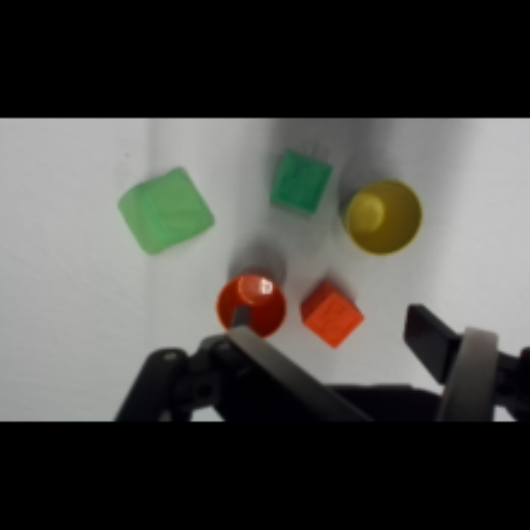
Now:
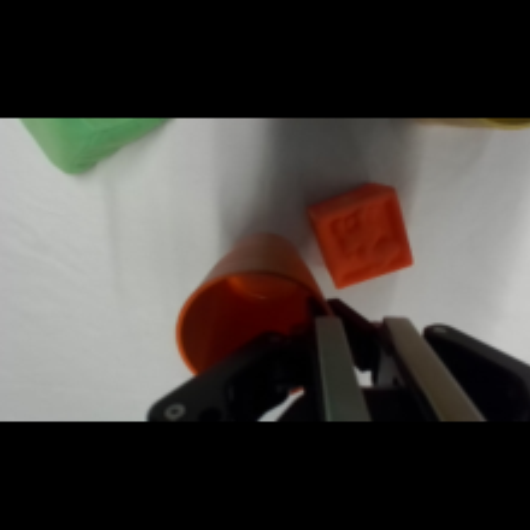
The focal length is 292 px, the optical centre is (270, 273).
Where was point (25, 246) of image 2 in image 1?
[111, 293]
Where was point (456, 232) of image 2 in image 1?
[376, 294]
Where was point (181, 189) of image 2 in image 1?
[213, 263]
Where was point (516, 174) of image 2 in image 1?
[407, 263]
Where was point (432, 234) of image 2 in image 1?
[362, 295]
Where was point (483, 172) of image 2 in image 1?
[388, 261]
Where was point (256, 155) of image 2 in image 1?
[259, 247]
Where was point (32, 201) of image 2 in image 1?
[121, 266]
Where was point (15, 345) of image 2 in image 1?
[91, 357]
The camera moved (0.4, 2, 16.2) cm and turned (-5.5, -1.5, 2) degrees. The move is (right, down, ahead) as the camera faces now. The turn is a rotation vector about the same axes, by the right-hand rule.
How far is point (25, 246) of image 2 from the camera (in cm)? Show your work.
Match in image 1: (111, 293)
Lens distortion: small
Without the rotation = (111, 293) rotated by (5.5, 1.5, -2) degrees = (121, 270)
Shift in x = 121 - 25 = 96 px
Pixels from centre = 121 - 270 = -149 px
Depth = (focal length * move right - pixels from centre * move ahead) / shift = (292 * 0.4 - (-149) * 16.2) / 96 = (116.8 - (-2413.8)) / 96 = 2530.6 / 96 = 26.4 cm
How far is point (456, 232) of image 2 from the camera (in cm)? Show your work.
Match in image 1: (376, 294)
Lens distortion: small
Without the rotation = (376, 294) rotated by (5.5, 1.5, -2) degrees = (385, 262)
Shift in x = 385 - 456 = -71 px
Pixels from centre = 385 - 270 = 115 px
Depth = (focal length * move right - pixels from centre * move ahead) / shift = (292 * 0.4 - 115 * 16.2) / (-71) = (116.8 - 1863) / (-71) = -1746.2 / (-71) = 24.6 cm
